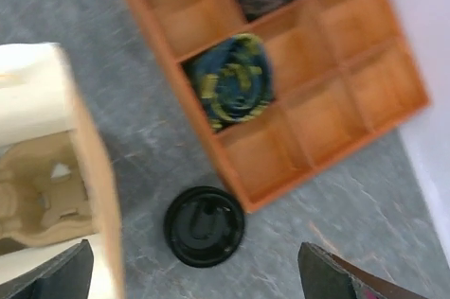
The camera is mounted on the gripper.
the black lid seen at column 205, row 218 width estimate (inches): 3.5
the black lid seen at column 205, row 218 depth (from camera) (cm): 41.5
